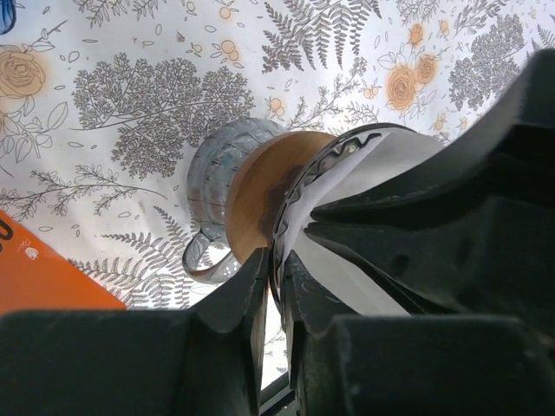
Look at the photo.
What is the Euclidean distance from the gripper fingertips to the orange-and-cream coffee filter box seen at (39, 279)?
It's 0.159 m.
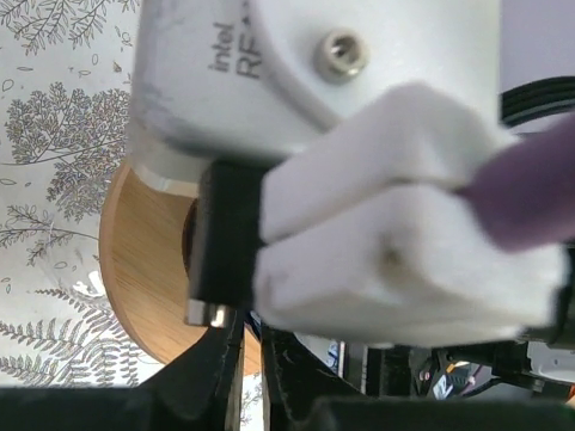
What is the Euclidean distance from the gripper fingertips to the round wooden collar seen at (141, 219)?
It's 0.060 m.
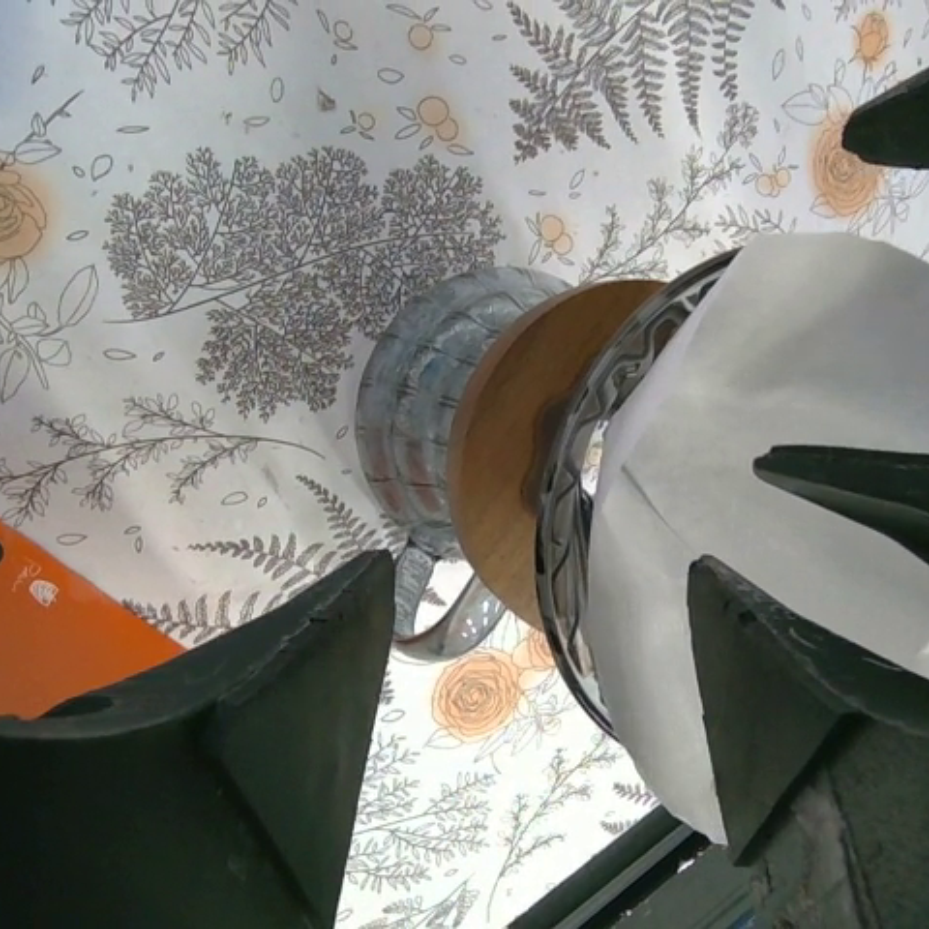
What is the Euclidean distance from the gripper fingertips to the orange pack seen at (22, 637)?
It's 0.156 m.
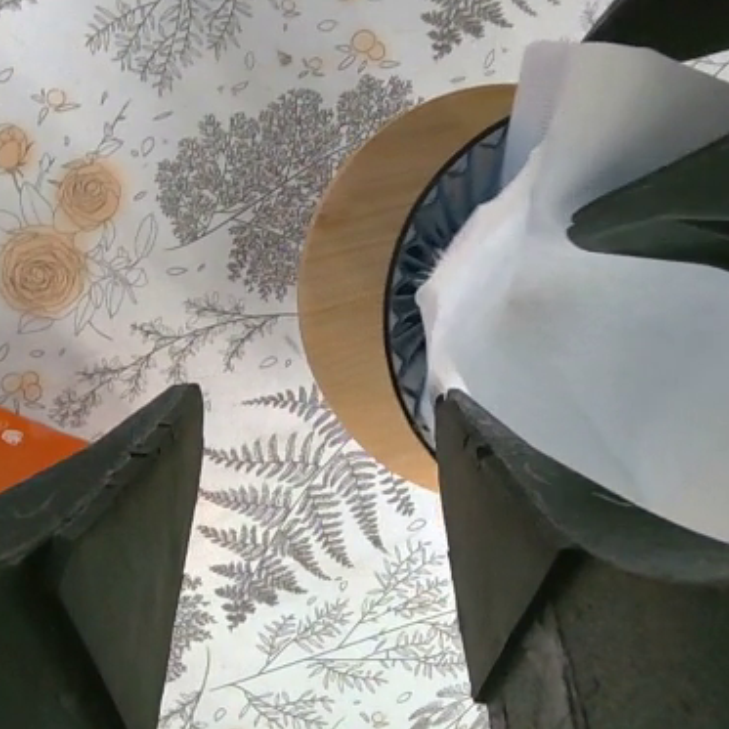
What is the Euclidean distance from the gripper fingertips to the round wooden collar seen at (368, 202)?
It's 0.077 m.
